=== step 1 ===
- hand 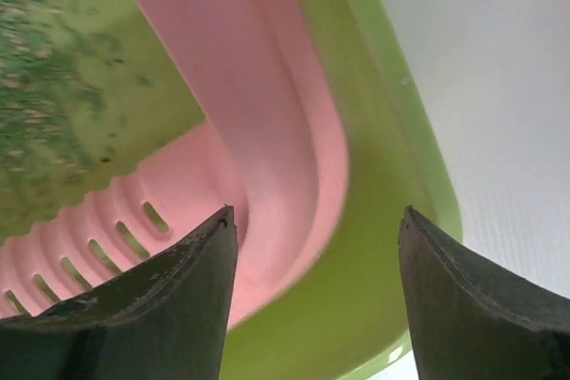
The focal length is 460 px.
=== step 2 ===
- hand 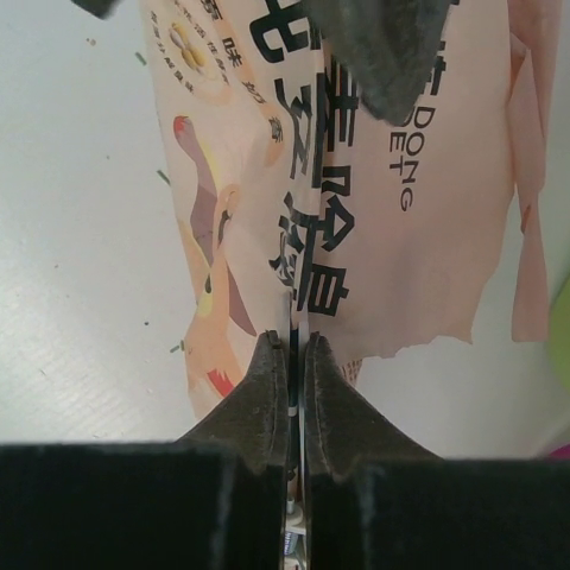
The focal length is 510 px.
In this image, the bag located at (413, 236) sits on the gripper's right.
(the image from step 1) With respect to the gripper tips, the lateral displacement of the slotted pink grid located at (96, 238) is 109 millimetres left.
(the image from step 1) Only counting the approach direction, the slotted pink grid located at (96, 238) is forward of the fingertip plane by 31 millimetres.
